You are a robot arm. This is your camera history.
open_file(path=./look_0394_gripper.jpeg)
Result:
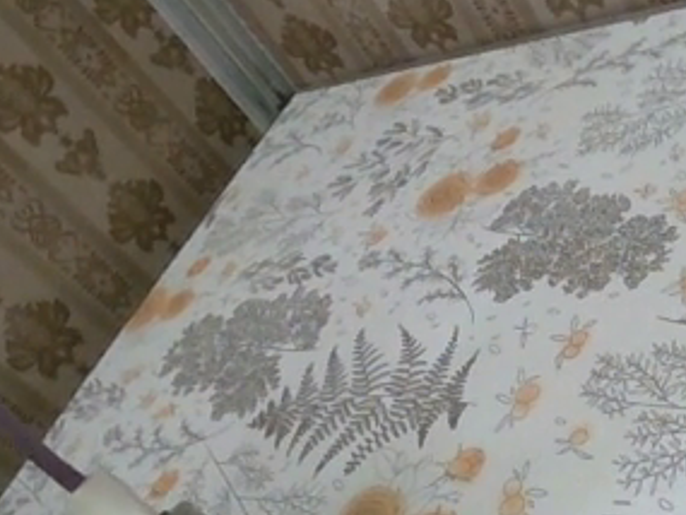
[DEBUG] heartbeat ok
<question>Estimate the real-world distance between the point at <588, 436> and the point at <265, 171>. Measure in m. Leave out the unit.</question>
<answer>0.460</answer>
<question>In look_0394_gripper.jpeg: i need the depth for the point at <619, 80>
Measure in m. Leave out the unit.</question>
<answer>0.580</answer>
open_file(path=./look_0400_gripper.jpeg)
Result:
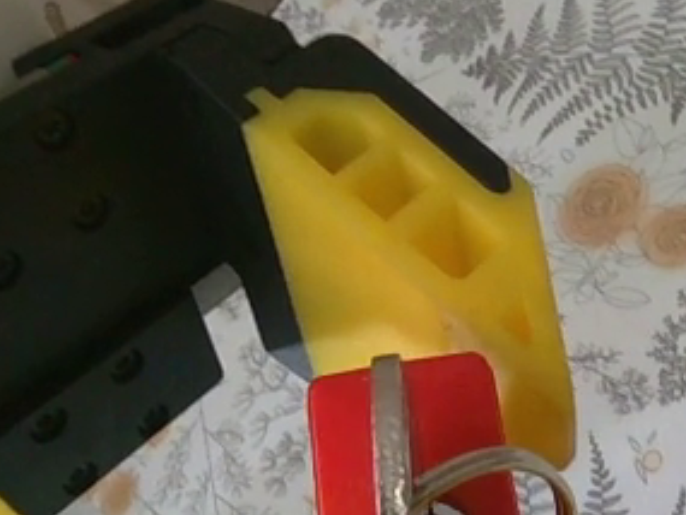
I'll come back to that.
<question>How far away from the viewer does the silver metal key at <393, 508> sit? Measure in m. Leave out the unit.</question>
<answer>0.080</answer>
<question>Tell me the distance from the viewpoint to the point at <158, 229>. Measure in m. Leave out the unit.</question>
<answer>0.160</answer>
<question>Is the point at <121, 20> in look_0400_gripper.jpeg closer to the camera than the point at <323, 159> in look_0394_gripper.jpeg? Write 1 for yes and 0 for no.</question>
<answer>1</answer>
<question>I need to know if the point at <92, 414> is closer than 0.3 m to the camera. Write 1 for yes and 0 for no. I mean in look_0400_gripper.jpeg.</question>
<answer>1</answer>
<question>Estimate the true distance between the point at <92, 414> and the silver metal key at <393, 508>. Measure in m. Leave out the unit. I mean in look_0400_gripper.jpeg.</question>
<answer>0.094</answer>
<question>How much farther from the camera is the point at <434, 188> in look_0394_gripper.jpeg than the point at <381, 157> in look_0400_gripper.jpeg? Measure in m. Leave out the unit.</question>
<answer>0.488</answer>
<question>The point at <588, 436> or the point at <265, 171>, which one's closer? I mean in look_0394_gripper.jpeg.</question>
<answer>point at <588, 436></answer>
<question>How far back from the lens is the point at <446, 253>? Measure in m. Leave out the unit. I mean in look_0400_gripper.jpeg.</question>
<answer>0.132</answer>
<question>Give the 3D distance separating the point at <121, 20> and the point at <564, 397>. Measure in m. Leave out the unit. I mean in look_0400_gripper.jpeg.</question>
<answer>0.093</answer>
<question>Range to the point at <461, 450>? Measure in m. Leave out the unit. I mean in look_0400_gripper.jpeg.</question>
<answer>0.094</answer>
